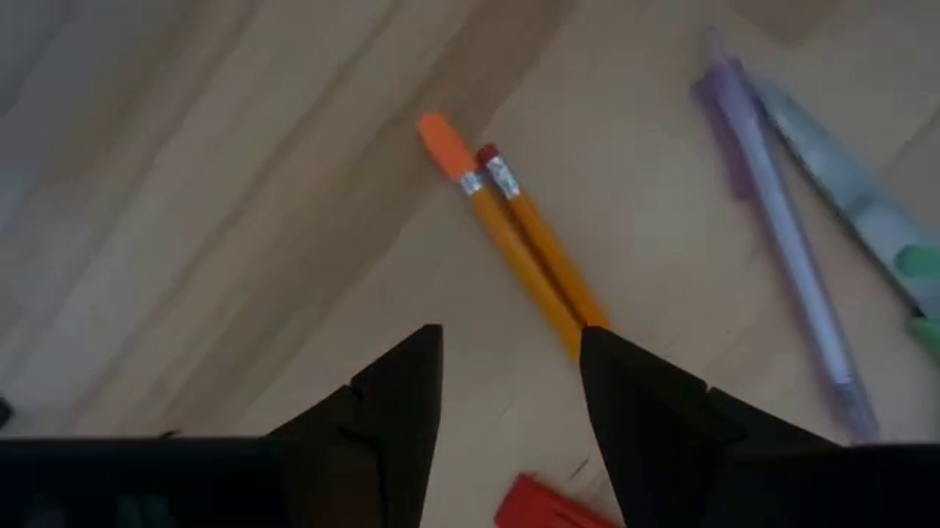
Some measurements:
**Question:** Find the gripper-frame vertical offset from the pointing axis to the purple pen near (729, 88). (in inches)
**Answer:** The TCP, moving up or down in gripper coordinates to center on the purple pen near (729, 88), needs to go 2.3 inches up.

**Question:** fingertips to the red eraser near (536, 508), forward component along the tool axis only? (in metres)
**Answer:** That'd be 0.035 metres.

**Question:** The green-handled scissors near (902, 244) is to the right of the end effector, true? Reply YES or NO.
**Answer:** YES

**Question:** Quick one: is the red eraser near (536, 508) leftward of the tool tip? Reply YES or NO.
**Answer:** NO

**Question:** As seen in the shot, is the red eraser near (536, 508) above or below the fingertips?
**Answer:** The red eraser near (536, 508) appears below the fingertips in the shot.

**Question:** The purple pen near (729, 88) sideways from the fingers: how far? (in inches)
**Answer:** Looks like 3.0 inches right.

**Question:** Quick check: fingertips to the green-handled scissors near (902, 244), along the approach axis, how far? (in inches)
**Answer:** Something like 2.2 inches.

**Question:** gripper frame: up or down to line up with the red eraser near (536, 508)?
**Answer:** To aim directly at the red eraser near (536, 508), the end effector must shift, in its own frame, down.

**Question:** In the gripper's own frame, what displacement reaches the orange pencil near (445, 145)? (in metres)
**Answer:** Move 0.020 metres left, 0.040 metres up and 0.069 metres forward.

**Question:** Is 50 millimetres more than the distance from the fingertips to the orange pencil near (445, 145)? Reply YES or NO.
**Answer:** NO

